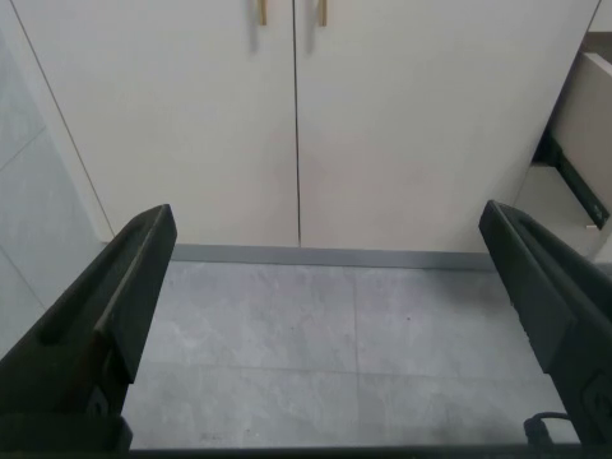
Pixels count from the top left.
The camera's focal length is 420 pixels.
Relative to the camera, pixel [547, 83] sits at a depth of 65 cm.
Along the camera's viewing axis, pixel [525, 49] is 61 cm out.
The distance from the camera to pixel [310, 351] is 86 cm.
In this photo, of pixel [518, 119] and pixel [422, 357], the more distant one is pixel [422, 357].
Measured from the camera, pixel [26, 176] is 69 cm away.
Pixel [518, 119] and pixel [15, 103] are 83 cm apart.
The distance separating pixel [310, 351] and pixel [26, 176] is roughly 62 cm.
